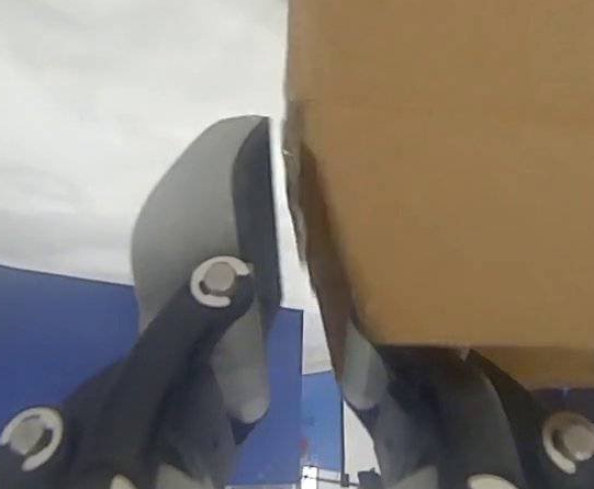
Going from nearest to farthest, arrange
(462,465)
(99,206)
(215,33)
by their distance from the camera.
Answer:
(462,465) < (215,33) < (99,206)

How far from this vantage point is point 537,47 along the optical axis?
0.10 metres

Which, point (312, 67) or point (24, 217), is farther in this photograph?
point (24, 217)

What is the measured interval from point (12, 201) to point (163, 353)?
0.994ft

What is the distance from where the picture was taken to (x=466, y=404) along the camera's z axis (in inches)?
2.99

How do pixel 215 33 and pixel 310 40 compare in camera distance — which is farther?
pixel 215 33

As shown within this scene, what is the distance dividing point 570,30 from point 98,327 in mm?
522

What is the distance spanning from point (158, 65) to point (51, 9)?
0.139 feet

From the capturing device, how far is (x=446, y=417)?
7.4 centimetres

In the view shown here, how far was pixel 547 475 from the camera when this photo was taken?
71mm

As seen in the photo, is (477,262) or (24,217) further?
(24,217)

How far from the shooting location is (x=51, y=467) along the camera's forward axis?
0.07 meters

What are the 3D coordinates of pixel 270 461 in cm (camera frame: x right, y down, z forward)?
(-3.0, 24.9, 64.4)

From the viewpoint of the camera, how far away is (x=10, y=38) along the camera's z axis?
18.6 cm

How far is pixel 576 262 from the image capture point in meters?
0.08

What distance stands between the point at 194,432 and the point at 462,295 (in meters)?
0.04

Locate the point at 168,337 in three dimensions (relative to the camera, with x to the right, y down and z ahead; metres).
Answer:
(-0.020, 0.014, 0.086)

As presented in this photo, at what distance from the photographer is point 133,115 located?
234 mm

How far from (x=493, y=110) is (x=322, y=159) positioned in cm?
3.3

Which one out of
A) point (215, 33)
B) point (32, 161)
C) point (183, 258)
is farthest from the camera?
point (32, 161)

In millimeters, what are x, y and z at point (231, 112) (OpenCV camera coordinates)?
(-29, -59, 230)

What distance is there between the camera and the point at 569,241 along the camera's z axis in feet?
0.27

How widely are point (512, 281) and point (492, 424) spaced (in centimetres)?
2.0
